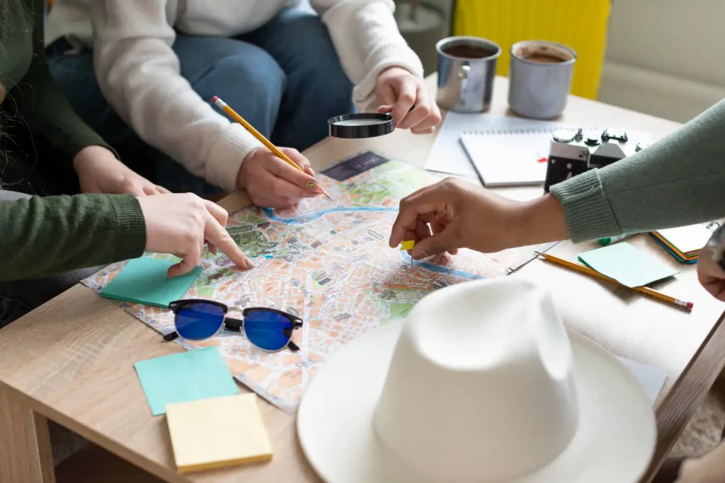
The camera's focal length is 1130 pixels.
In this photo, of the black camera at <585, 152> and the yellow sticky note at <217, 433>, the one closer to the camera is the yellow sticky note.
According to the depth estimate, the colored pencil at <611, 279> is 4.0 feet from the camera.
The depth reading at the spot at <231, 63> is 5.1 feet.
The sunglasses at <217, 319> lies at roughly 3.8 feet from the camera.
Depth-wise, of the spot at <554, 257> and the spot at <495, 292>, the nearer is the spot at <495, 292>.
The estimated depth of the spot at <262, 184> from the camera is 4.4 feet.
